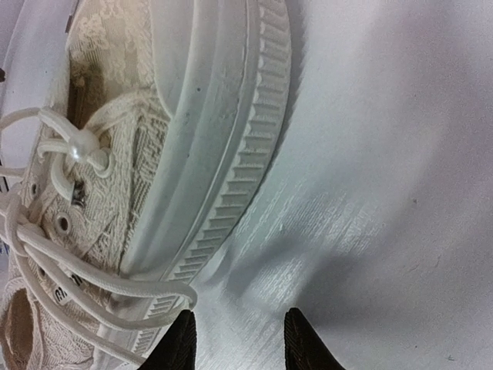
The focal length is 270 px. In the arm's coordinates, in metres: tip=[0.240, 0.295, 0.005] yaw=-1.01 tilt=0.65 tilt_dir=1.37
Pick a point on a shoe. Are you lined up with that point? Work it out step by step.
Shoe: at (162, 116)
Spot straight below the gripper: (257, 308)
Error right in the picture: about -0.004 m
Error up in the picture: about 0.069 m
Picture right, in the arm's axes = (cos(yaw), sin(yaw)) = (cos(-1.01), sin(-1.01)) = (0.532, -0.847)
Picture up, in the arm's axes = (-sin(yaw), cos(yaw)) = (0.847, 0.532)
Move = error right * picture right + error up * picture up = -0.004 * (0.532, -0.847) + 0.069 * (0.847, 0.532) = (0.056, 0.040) m
Goal = tip + move = (0.240, 0.295) + (0.056, 0.040) = (0.296, 0.335) m
Length of the move = sqrt(0.056^2 + 0.040^2) = 0.069 m
Lined up (within 0.02 m)? 0.069 >= 0.02, so no
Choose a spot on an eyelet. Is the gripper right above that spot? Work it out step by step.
Eyelet: at (62, 220)
Spot straight below the gripper: (257, 308)
Error right in the picture: about -0.052 m
Error up in the picture: about 0.039 m
Picture right, in the arm's axes = (cos(yaw), sin(yaw)) = (cos(-1.01), sin(-1.01)) = (0.532, -0.847)
Picture up, in the arm's axes = (-sin(yaw), cos(yaw)) = (0.847, 0.532)
Move = error right * picture right + error up * picture up = -0.052 * (0.532, -0.847) + 0.039 * (0.847, 0.532) = (0.005, 0.065) m
Goal = tip + move = (0.240, 0.295) + (0.005, 0.065) = (0.245, 0.360) m
Length of the move = sqrt(0.005^2 + 0.065^2) = 0.065 m
Lined up (within 0.02 m)? 0.065 >= 0.02, so no
